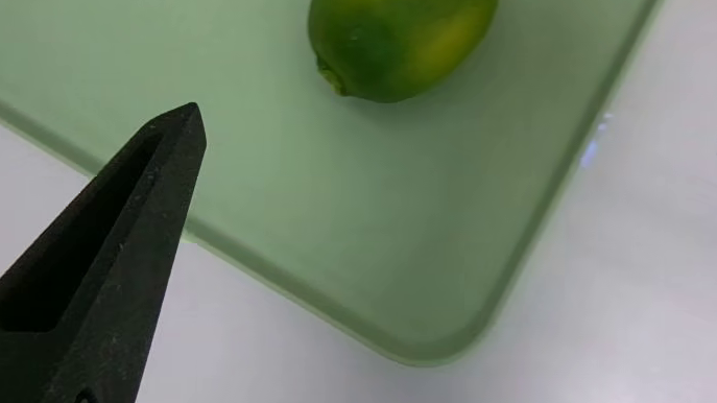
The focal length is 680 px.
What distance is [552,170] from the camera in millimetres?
294

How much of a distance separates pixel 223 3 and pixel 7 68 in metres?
0.121

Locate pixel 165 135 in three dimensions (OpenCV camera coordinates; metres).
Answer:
(-0.030, -0.011, 0.108)

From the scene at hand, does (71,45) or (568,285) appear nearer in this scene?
(568,285)

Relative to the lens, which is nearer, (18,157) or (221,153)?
(221,153)

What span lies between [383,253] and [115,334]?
0.748 ft

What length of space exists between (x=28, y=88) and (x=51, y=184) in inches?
2.04

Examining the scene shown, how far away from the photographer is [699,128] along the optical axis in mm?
282

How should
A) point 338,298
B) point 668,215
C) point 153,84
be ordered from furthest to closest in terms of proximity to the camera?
point 153,84 > point 338,298 > point 668,215

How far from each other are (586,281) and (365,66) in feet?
0.434

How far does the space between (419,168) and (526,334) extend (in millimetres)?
87

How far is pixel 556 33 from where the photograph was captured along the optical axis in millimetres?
296

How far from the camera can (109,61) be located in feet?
1.130

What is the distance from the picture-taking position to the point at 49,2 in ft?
1.161

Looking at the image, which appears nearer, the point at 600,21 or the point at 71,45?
the point at 600,21

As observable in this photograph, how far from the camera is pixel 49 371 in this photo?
70 mm

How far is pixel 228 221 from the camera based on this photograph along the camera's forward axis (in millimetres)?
326

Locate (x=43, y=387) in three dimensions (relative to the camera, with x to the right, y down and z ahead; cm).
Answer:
(-3.0, 1.8, 6.8)

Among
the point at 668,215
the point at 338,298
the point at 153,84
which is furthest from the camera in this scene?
the point at 153,84

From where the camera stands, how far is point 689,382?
0.278m

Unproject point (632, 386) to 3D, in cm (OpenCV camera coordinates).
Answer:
(11.6, 7.8, 28.3)

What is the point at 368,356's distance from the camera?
30.9 centimetres
